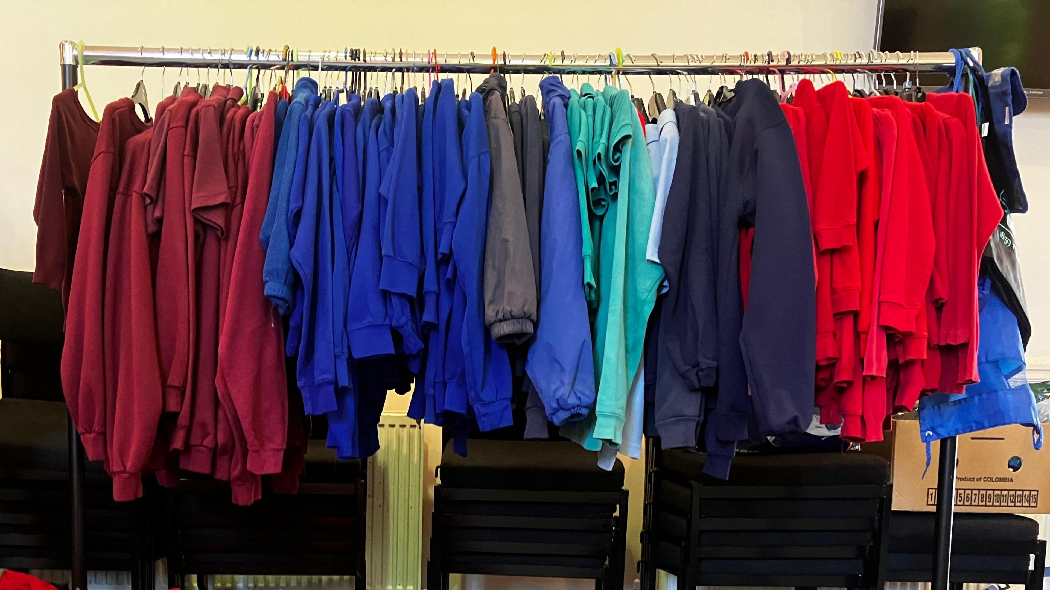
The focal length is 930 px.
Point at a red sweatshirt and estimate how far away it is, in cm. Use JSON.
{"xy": [254, 325], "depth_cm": 165.4}
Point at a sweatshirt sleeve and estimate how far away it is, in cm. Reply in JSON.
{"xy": [87, 313], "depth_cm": 164.2}
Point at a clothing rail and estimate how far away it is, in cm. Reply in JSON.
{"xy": [512, 60], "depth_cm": 184.4}
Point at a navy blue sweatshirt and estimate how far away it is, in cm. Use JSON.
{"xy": [772, 291], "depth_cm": 160.6}
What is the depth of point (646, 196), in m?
1.687
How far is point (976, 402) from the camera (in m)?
1.845
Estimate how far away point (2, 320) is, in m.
2.464
